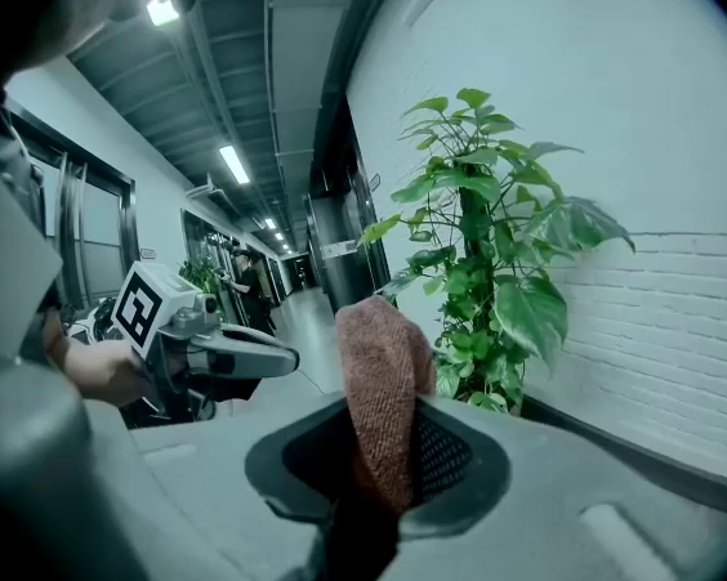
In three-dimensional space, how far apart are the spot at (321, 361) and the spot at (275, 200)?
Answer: Approximately 3.77 meters.
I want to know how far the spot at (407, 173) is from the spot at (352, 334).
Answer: Approximately 1.61 meters.
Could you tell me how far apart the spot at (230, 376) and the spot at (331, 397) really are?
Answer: Approximately 0.15 meters.
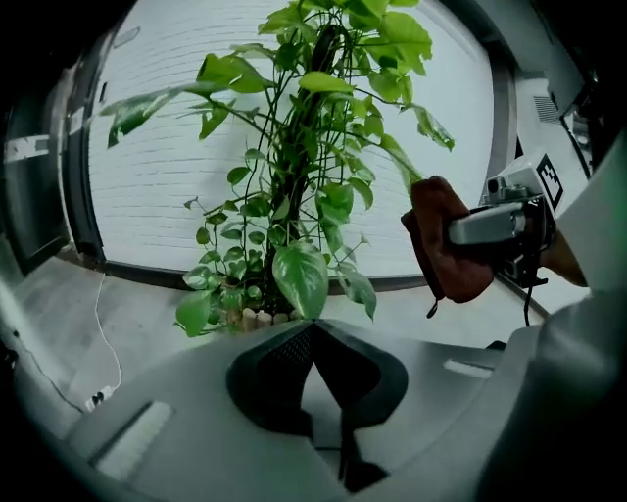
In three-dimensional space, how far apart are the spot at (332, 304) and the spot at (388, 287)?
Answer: Approximately 0.60 meters.
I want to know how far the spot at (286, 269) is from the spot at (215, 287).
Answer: Approximately 0.28 meters.
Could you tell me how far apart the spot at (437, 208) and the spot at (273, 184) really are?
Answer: Approximately 0.42 meters.
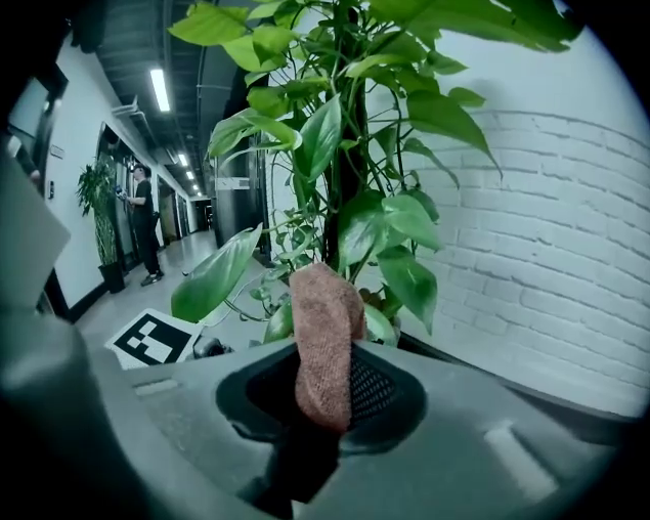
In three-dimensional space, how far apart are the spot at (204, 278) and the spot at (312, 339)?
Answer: Approximately 0.17 meters.
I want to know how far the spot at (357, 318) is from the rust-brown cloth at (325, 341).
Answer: Approximately 0.03 meters.
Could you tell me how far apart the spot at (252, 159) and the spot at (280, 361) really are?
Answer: Approximately 3.27 meters.
